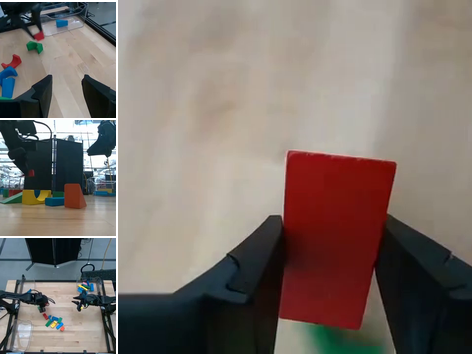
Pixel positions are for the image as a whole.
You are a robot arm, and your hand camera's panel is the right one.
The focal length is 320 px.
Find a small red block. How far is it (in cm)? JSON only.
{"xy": [333, 236], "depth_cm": 9.2}
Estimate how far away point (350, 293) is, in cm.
9.8
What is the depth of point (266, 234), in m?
0.09
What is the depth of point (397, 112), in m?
0.19
